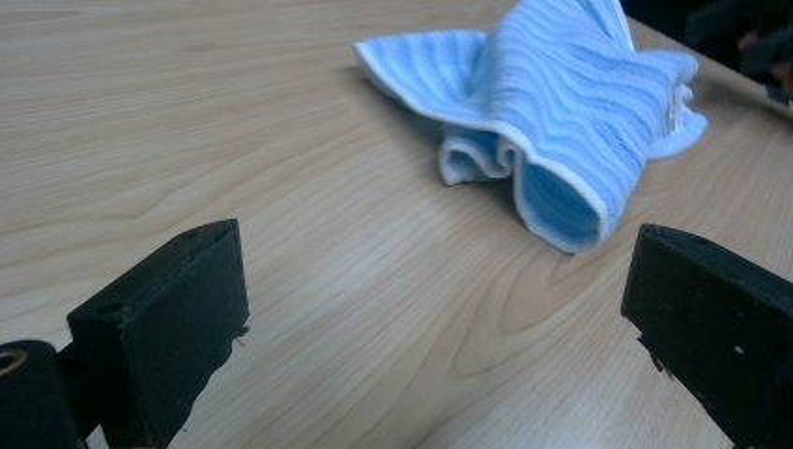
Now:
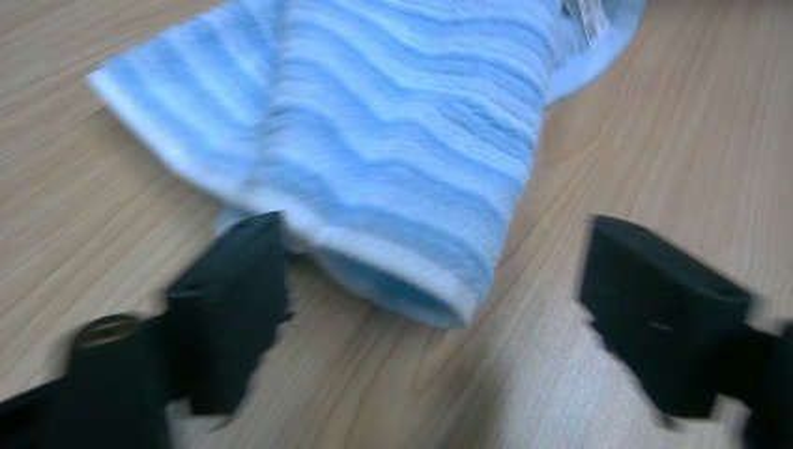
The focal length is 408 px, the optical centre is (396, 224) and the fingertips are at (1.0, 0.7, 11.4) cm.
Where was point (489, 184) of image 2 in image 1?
[619, 173]
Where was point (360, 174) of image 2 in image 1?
[551, 138]
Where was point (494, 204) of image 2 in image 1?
[623, 183]
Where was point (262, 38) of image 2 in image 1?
[457, 59]
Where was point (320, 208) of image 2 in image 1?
[533, 144]
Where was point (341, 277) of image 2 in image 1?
[514, 201]
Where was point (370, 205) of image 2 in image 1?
[560, 152]
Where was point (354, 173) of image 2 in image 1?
[547, 136]
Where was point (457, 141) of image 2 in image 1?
[599, 146]
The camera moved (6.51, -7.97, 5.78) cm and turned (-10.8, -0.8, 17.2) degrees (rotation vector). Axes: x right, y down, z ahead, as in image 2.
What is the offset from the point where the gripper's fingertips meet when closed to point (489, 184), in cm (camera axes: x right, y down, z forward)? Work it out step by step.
Same point in image 1: (619, 173)
Lens distortion: small
Without the rotation = (619, 173) rotated by (10.8, 0.8, -17.2) degrees = (601, 22)
Shift in y = 22 - 184 = -162 px
Pixels from centre = 22 - 224 = -202 px
Depth = (focal length · move down - pixels from centre · move ahead) / shift = (408 · (-7.97) - (-202) · 5.78) / (-162) = (-3251.76 - (-1167.56)) / (-162) = -2084.2 / (-162) = 12.9 cm
Right of the camera = (x - centre x) · depth / focal length = (489 - 396) · 12.9 / 408 = 2.9 cm
Down from the camera = (y - centre y) · depth / focal length = (184 - 224) · 12.9 / 408 = -1.3 cm
From the fingertips = (right, down, depth) - fingertips = (2.9, -1.3, 12.9) - (1.0, 0.7, 11.4) = (1.9, -2.0, 1.5) cm
Would closing now pinch that exact spot? no
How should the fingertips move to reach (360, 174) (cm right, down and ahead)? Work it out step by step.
Same point in image 1: (551, 138)
Lens distortion: small
Without the rotation = (551, 138) rotated by (10.8, 0.8, -17.2) degrees = (522, 6)
Shift in y = 6 - 174 = -168 px
Pixels from centre = 6 - 224 = -218 px
Depth = (focal length · move down - pixels from centre · move ahead) / shift = (408 · (-7.97) - (-218) · 5.78) / (-168) = (-3251.76 - (-1260.04)) / (-168) = -1991.72 / (-168) = 11.9 cm
Right of the camera = (x - centre x) · depth / focal length = (360 - 396) · 11.9 / 408 = -1.1 cm
Down from the camera = (y - centre y) · depth / focal length = (174 - 224) · 11.9 / 408 = -1.5 cm
From the fingertips = (right, down, depth) - fingertips = (-1.1, -1.5, 11.9) - (1.0, 0.7, 11.4) = (-2.1, -2.2, 0.5) cm
Would closing now pinch that exact spot? no
